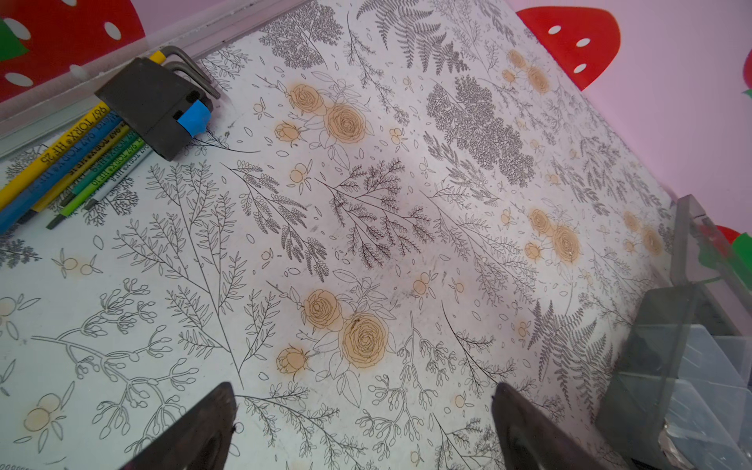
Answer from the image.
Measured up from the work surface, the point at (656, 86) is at 0.047 meters.
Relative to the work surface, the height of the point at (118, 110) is 0.024 meters.
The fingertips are 0.110 meters off the work surface.
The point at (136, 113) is 0.025 meters above the work surface.
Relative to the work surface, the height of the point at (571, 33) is 0.016 meters.
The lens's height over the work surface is 0.209 meters.
